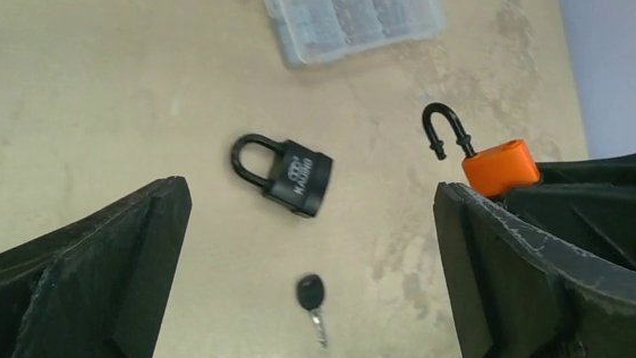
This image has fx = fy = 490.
Consider two statements: the black padlock at (299, 170) is to the right of the orange padlock at (500, 167), and the black padlock at (299, 170) is to the left of the orange padlock at (500, 167). Which statement holds, the second claim or the first claim?
a: the second claim b: the first claim
a
After a horizontal flip of the image, would the orange padlock at (500, 167) sit on the right side of the key at (310, 289)?
a: no b: yes
a
